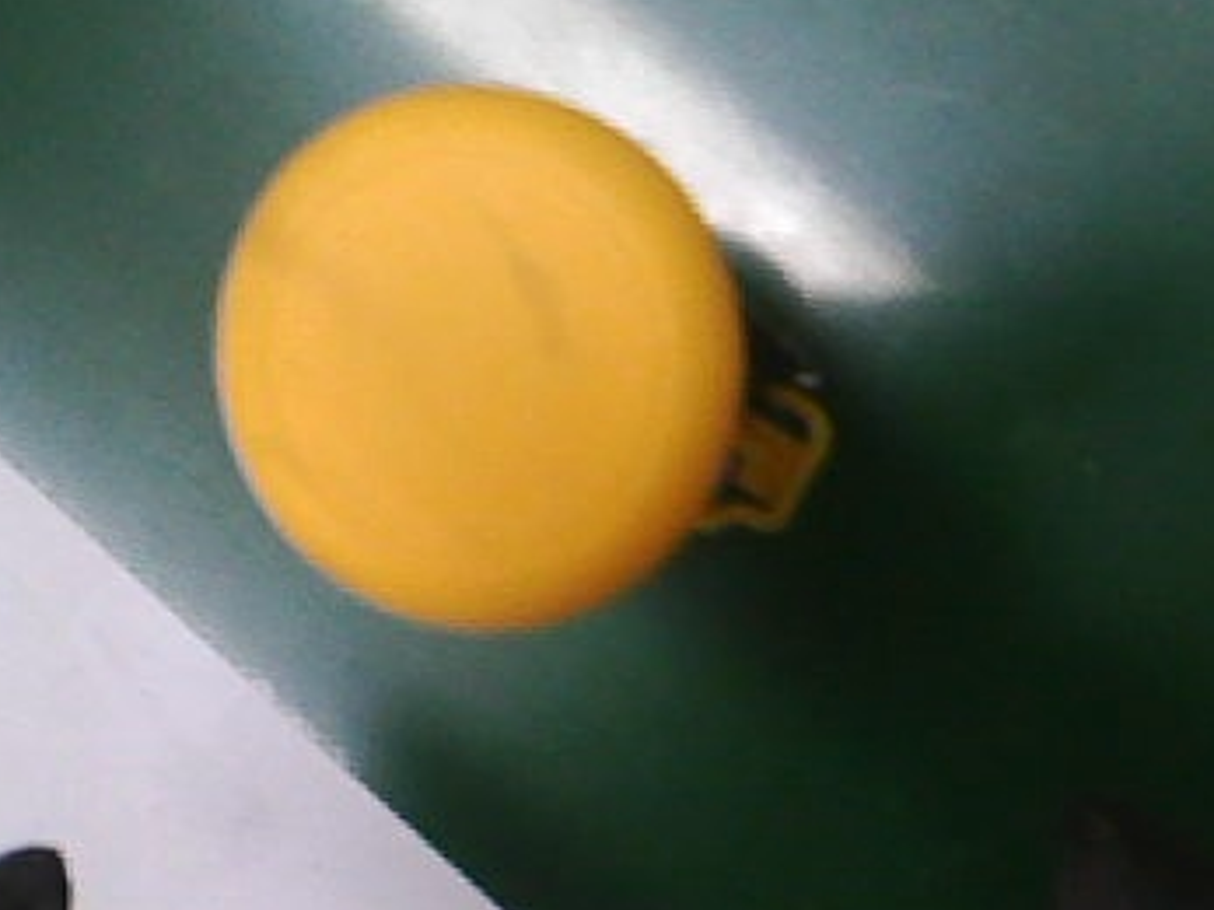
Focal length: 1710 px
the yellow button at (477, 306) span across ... 3 cm.
